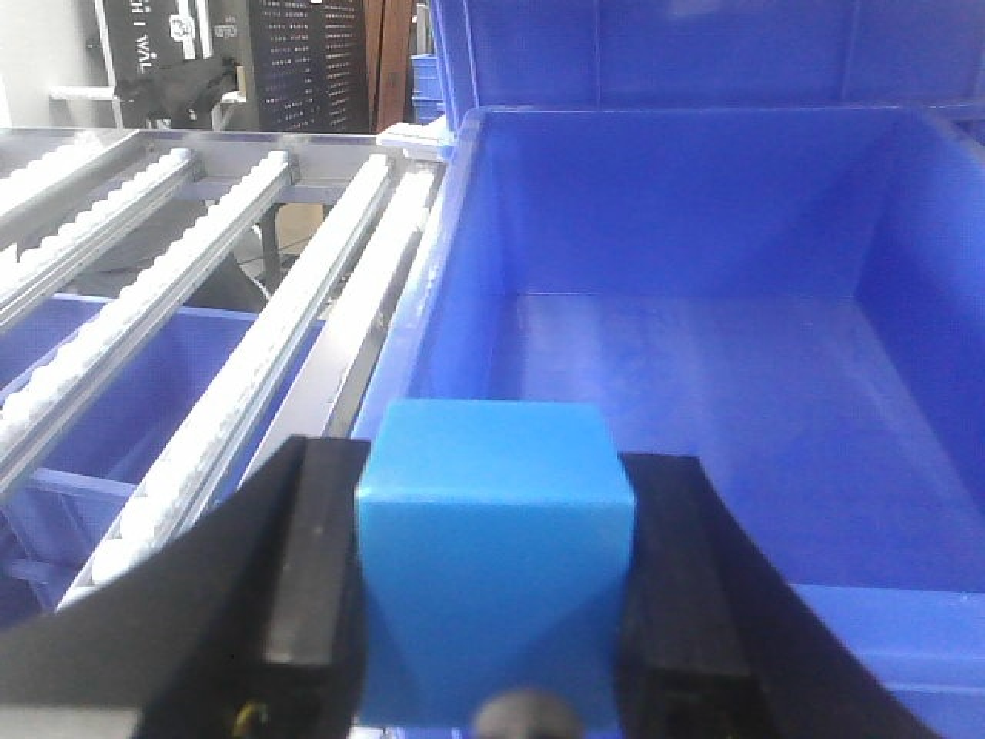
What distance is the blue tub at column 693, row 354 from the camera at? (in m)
~0.595 m
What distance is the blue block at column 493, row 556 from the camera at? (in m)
~0.089 m
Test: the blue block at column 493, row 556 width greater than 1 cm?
yes
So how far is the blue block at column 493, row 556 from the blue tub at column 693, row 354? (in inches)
~21.0 in
